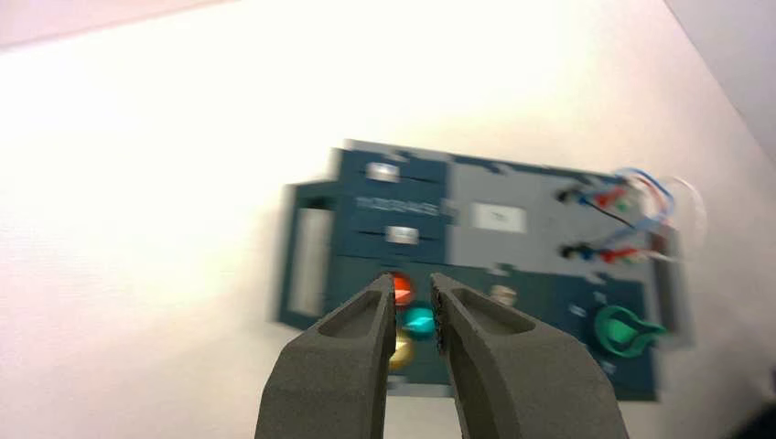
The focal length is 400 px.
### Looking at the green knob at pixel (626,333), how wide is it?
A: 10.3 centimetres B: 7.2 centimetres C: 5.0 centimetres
C: 5.0 centimetres

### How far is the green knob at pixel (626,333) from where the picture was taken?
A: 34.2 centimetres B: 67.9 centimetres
A: 34.2 centimetres

